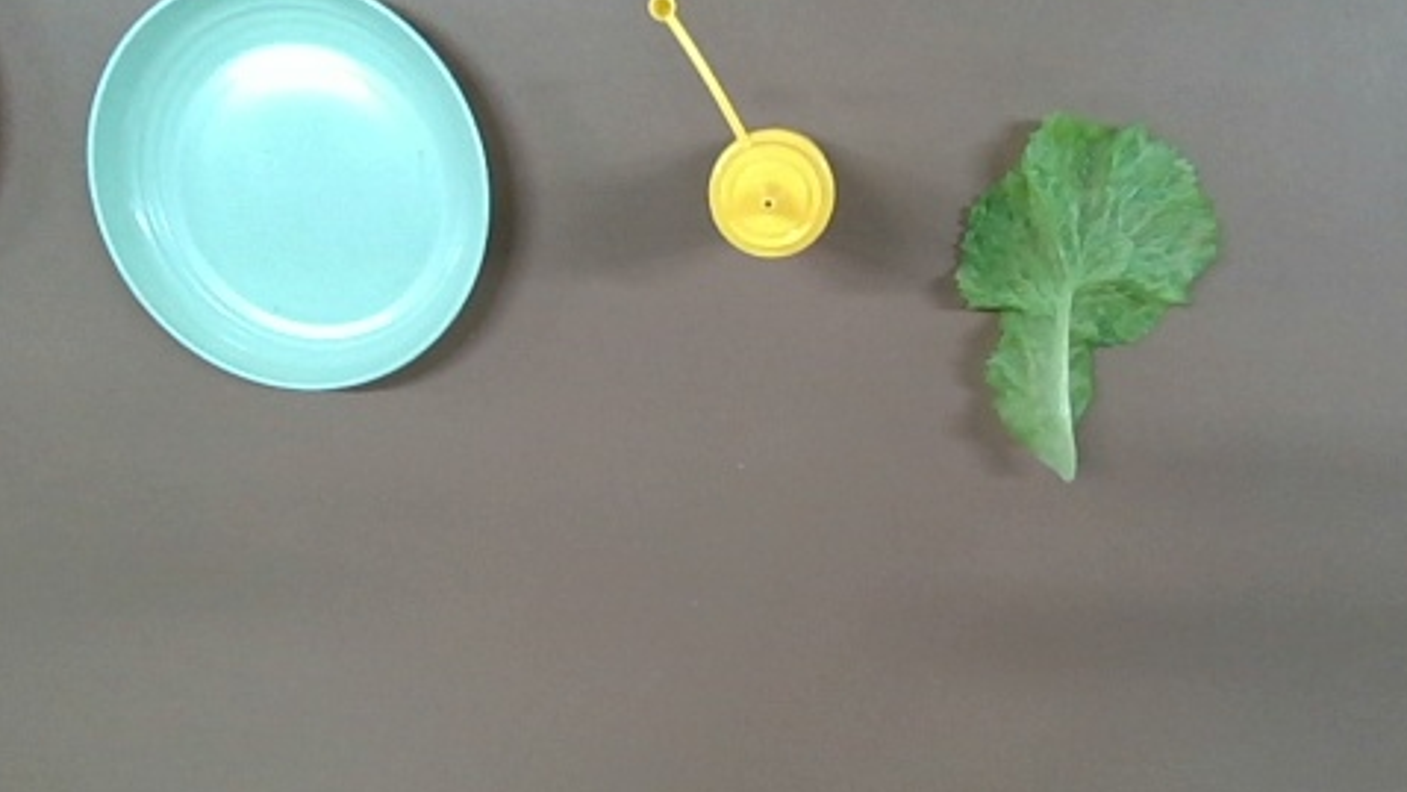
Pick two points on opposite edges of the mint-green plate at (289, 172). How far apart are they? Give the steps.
True size ≈ 20.1 cm
Opposite edges: (89, 178), (487, 178)
Size in pixels = 487 − 89 = 398 px
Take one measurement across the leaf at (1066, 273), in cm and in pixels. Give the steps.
True size ≈ 14.0 cm
Opposite edges: (993, 386), (1154, 140)
Size in pixels = √((1154 − 993)² + (386 − 140)²) = 294 px
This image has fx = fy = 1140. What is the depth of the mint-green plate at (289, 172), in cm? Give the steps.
Distance from the camera = focal length × true size ÷ size in pixels = 1140 × 20.1 ÷ 398 = 57.6 cm
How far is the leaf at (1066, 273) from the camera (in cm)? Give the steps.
Distance from the camera = focal length × true size ÷ size in pixels = 1140 × 14.0 ÷ 294 = 54.3 cm
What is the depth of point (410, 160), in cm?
56.7
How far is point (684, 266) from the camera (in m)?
0.580
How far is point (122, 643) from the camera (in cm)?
66.1
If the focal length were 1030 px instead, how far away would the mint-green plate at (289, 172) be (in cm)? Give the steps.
Distance from the camera = focal length × true size ÷ size in pixels = 1030 × 20.1 ÷ 398 = 52.0 cm
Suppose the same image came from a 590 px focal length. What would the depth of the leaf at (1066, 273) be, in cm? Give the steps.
Distance from the camera = focal length × true size ÷ size in pixels = 590 × 14.0 ÷ 294 = 28.1 cm
